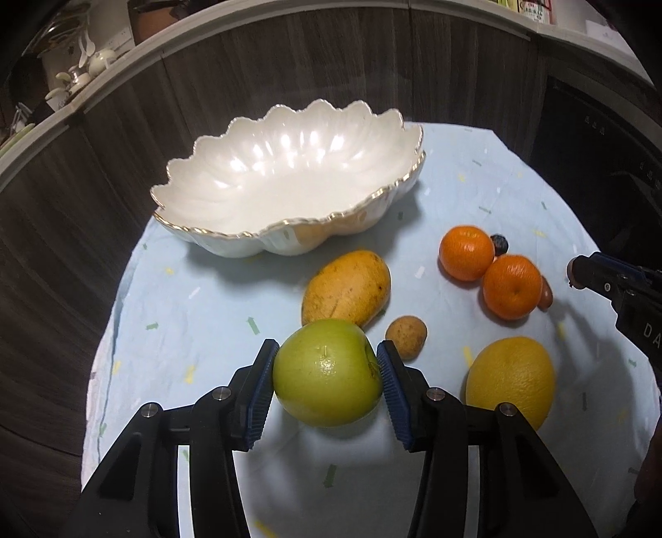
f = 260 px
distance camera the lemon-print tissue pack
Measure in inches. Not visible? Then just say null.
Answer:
null
Point to the round green apple. Not visible? Then just say null.
Answer:
(327,373)
